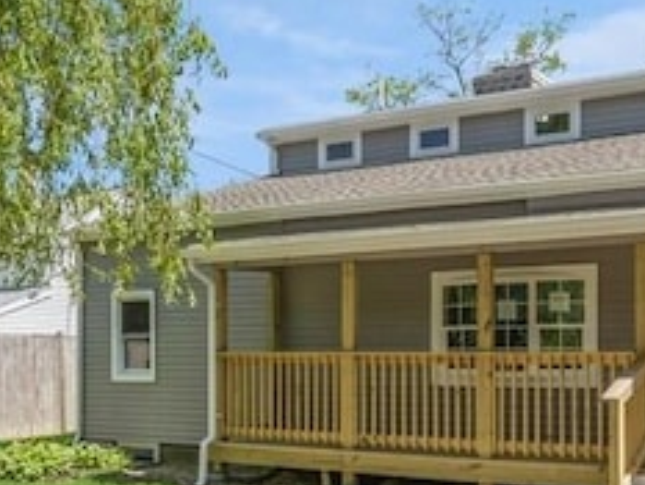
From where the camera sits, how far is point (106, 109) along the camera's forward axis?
491 centimetres

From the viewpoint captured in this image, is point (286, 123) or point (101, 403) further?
point (286, 123)

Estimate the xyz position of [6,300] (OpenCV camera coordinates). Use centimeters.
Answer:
(-789, 158, 2532)

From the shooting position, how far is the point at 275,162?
1761cm

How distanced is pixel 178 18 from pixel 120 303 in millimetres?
9013

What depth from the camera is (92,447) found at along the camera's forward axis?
1310 cm

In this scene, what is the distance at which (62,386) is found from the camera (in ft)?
60.4

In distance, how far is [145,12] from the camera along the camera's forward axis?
5247 mm

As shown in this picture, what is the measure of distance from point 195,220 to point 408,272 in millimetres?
5873

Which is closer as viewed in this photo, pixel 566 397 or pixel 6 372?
pixel 566 397

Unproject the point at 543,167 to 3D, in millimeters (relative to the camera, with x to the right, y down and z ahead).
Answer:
(2794, -936, 11703)

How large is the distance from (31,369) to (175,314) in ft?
19.1

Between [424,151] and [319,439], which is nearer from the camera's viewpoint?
[319,439]

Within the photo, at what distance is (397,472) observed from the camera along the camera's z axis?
9729 mm

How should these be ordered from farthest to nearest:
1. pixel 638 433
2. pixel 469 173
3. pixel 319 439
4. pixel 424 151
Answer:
pixel 424 151, pixel 469 173, pixel 319 439, pixel 638 433

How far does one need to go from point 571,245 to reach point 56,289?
20012 mm

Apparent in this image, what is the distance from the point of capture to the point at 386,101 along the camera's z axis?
31.3m

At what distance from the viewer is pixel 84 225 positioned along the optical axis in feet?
18.7

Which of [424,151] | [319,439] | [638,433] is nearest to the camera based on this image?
[638,433]

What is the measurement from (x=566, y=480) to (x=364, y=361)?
2705 mm

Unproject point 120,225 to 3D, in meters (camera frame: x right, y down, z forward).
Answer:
(-1.10, -0.07, 5.51)

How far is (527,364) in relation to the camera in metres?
9.03

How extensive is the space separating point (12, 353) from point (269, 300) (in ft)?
24.4
